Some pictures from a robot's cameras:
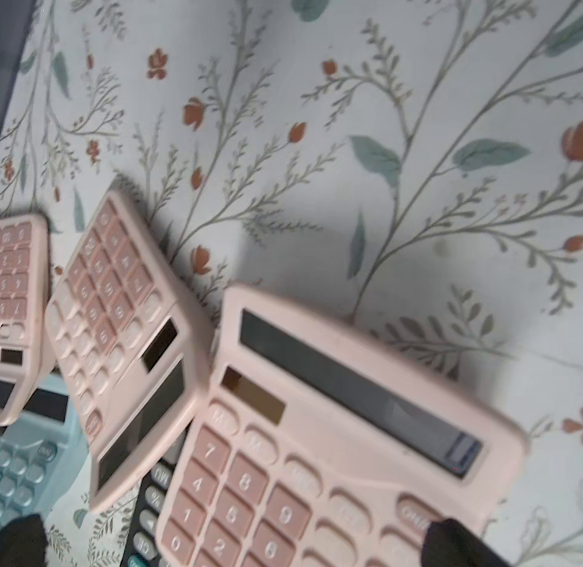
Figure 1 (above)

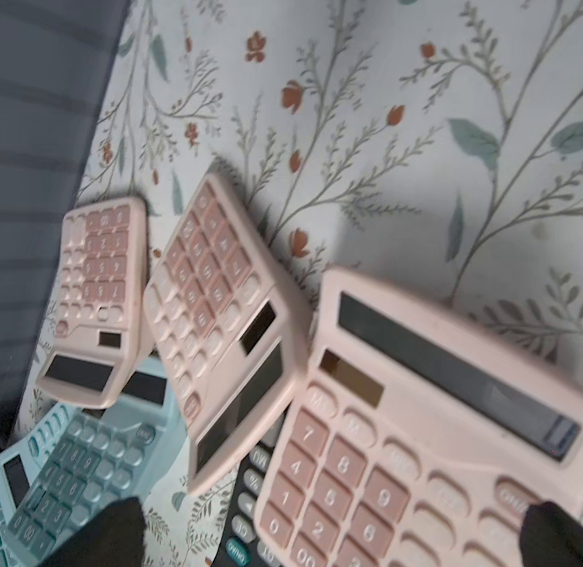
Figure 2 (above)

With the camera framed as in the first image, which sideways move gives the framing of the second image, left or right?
left
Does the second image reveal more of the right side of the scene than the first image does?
no
